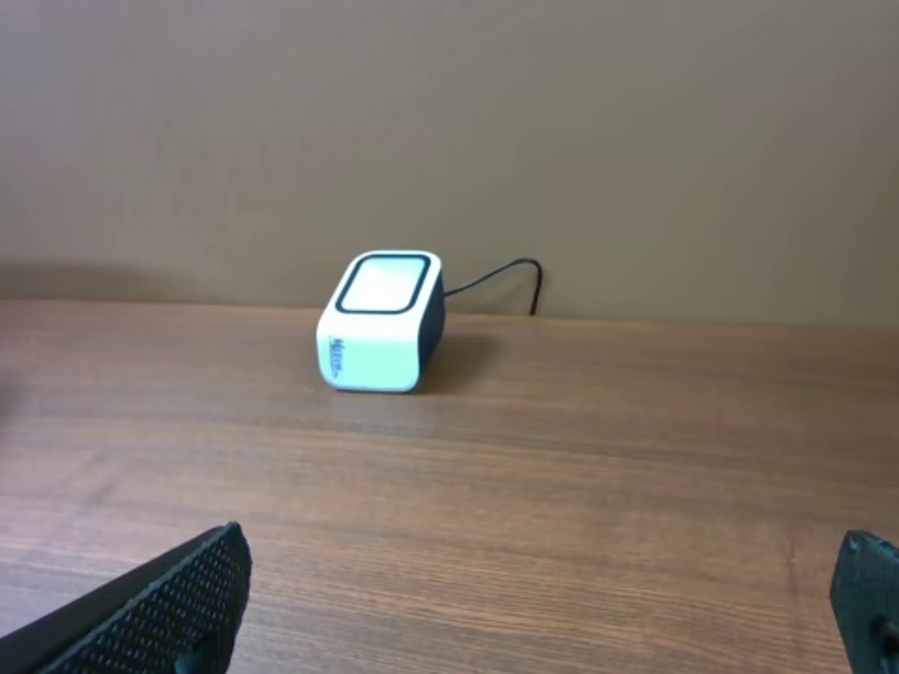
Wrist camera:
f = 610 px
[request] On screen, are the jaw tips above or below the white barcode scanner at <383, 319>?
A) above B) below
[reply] B
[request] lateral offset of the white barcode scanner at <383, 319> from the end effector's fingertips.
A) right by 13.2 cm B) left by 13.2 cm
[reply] B
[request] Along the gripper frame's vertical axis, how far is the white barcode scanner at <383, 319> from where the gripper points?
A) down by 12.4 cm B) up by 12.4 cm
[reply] A
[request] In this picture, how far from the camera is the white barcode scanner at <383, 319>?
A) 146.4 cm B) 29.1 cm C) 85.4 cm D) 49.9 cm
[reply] D
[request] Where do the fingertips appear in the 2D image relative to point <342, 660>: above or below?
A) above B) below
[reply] A
